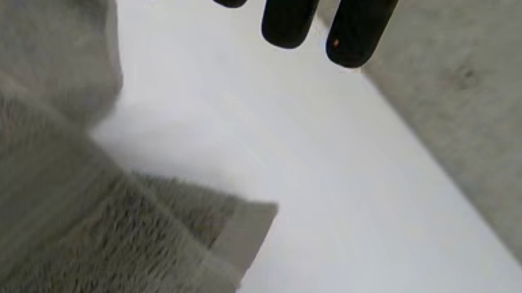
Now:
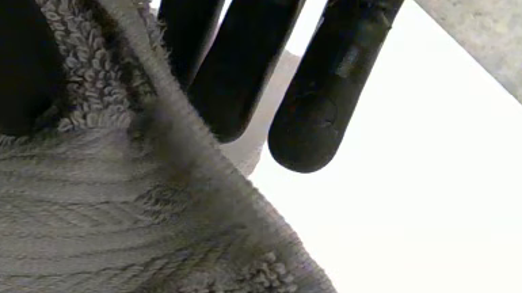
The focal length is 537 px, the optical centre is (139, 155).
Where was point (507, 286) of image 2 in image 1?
out of view
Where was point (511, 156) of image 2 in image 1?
[454, 279]
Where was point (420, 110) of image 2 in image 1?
[361, 231]
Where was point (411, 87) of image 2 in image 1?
[356, 203]
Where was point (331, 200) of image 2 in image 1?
out of view
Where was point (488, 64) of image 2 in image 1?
[449, 168]
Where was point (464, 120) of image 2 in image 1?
[409, 238]
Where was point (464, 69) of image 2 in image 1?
[422, 175]
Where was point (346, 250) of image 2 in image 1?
out of view
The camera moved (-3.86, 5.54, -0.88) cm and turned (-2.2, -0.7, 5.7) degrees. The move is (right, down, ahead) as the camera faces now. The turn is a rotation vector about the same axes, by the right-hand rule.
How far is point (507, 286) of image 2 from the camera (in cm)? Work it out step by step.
Match in image 1: out of view, so can't triangulate
Depth: about 28.8 cm
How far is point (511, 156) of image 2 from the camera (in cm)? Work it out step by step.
Match in image 1: (454, 279)
Lens distortion: too large to triangulate
Depth: about 42.6 cm
